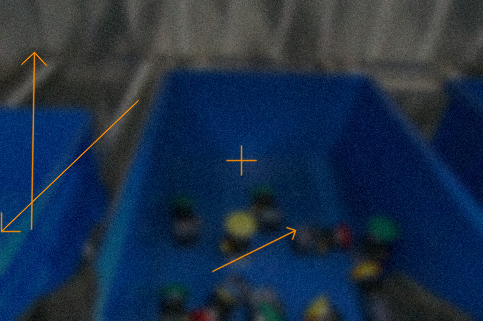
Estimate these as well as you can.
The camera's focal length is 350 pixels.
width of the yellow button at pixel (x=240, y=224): 42 mm.
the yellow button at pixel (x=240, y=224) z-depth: 486 mm.
